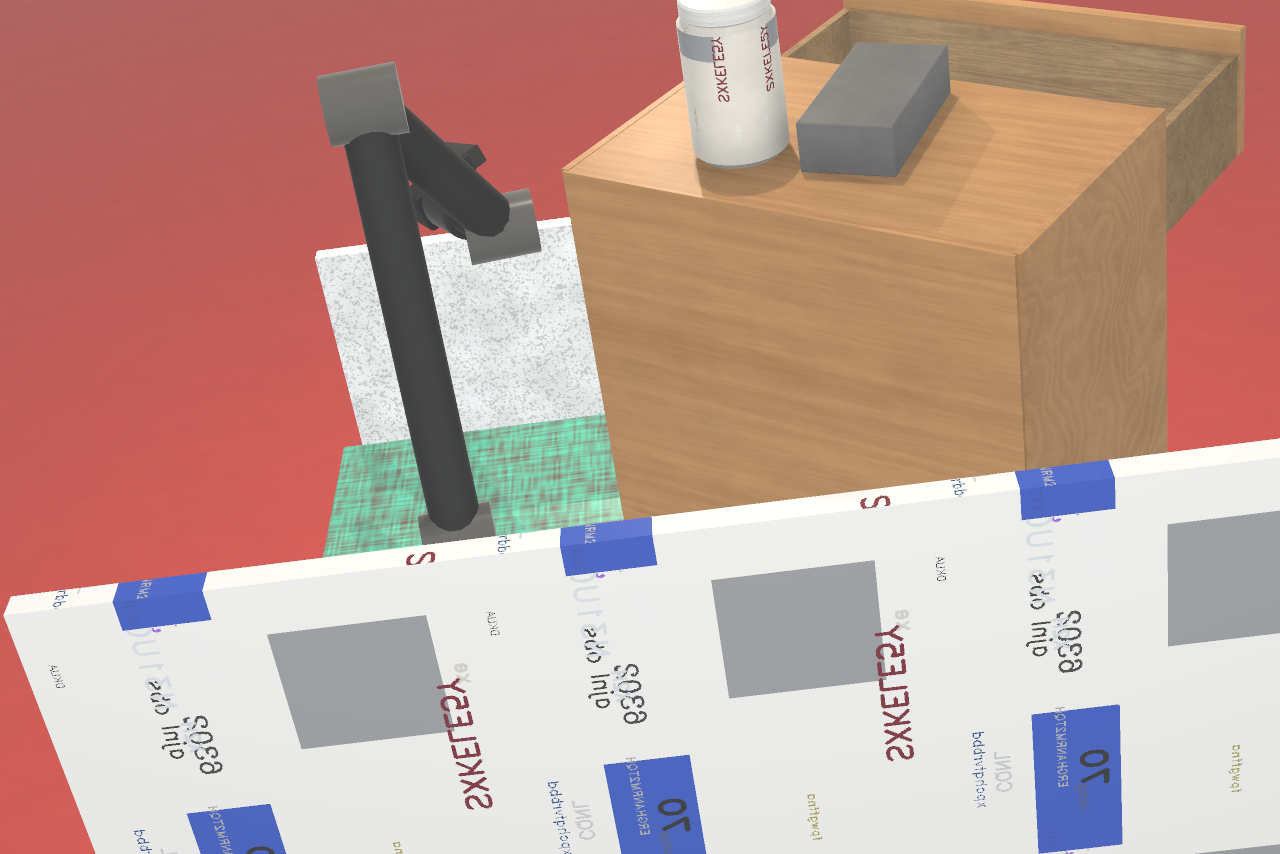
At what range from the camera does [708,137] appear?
64.91 inches

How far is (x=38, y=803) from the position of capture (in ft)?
10.024

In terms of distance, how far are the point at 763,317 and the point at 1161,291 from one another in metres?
0.342

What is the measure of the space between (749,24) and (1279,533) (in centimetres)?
57.3

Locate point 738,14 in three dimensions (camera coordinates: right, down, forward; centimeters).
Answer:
(7.6, -31.6, 158.8)

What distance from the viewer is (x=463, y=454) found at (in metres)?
1.926

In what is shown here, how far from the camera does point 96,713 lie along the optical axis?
4.493 feet

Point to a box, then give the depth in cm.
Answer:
[874,109], 161.6 cm

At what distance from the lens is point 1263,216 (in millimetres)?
4009

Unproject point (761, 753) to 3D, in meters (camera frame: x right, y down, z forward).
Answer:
(0.082, 0.220, 1.397)

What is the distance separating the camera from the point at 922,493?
1.295m

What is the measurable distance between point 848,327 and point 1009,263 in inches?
6.50

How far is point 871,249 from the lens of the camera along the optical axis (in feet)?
5.092

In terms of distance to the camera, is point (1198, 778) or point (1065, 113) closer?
point (1198, 778)

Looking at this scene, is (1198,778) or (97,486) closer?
(1198,778)

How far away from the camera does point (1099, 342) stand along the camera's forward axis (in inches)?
64.33

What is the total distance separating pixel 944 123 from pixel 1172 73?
271mm

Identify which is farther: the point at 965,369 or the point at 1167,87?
the point at 1167,87
